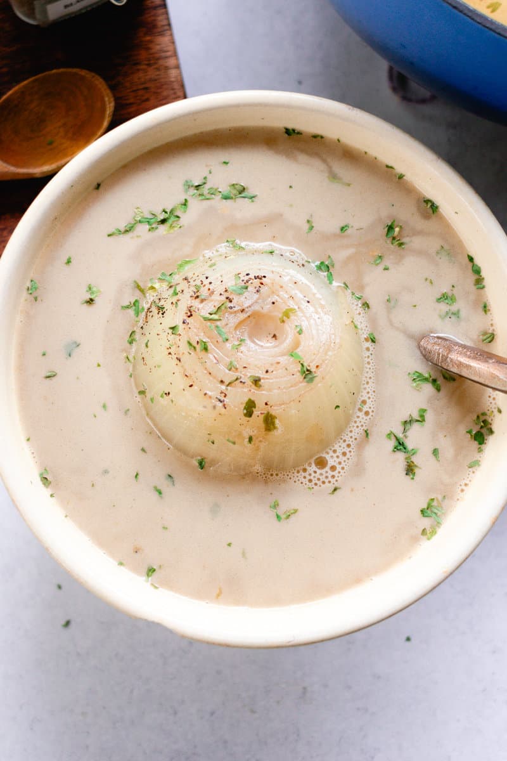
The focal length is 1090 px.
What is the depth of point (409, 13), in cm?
35.1
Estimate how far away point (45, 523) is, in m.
0.376
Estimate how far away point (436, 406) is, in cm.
38.9
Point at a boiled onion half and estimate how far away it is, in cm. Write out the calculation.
Position in the image: (248, 357)
Edges: (178, 266), (319, 450)
Apparent size = √((319 − 178)² + (450 − 266)²) = 232 px
Physical size ≈ 8.0 cm
Depth = focal length × physical size ÷ apparent size = 1090 × 8.0 ÷ 232 = 37.6 cm
